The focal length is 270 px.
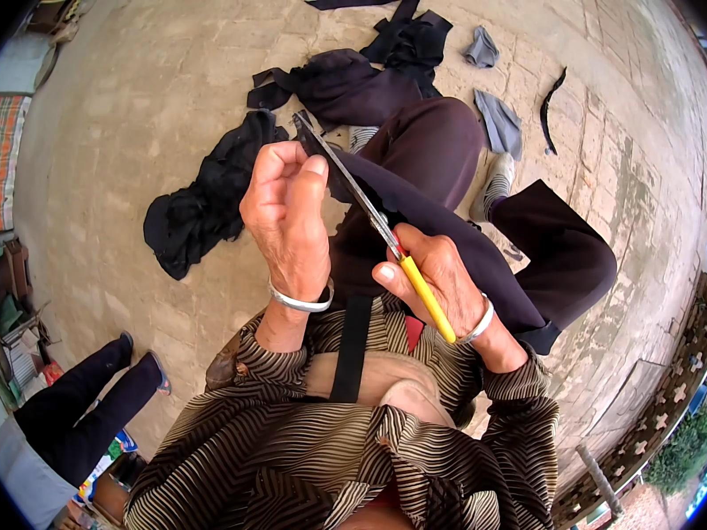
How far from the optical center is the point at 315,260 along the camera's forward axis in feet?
0.603

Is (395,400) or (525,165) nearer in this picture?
(395,400)

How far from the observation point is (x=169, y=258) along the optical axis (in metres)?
0.750

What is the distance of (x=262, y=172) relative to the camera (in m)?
0.167

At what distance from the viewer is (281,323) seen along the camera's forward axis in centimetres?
21.9

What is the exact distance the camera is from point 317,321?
0.355 meters

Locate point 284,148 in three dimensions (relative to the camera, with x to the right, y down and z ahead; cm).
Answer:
(-4.7, -8.0, 17.1)

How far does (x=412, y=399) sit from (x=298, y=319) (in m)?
0.174

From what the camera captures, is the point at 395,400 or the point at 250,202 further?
the point at 395,400

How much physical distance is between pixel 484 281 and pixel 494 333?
83mm

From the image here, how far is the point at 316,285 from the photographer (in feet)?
0.651

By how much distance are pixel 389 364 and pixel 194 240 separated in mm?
730

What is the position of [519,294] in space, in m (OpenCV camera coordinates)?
(0.223, 0.039, 0.315)

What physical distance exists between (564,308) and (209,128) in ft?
3.280

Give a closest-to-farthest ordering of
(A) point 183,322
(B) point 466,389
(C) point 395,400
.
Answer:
(C) point 395,400 → (B) point 466,389 → (A) point 183,322

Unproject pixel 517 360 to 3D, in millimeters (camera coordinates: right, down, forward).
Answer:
(179, 104, 245)

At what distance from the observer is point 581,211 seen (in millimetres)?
696

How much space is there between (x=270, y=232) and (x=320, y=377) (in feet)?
0.716

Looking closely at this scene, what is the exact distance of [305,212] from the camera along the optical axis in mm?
165

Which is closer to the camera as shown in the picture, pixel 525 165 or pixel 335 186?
pixel 335 186

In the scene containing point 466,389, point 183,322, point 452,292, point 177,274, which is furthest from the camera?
point 183,322

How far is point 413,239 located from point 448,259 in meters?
0.034

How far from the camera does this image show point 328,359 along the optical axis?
0.329 meters
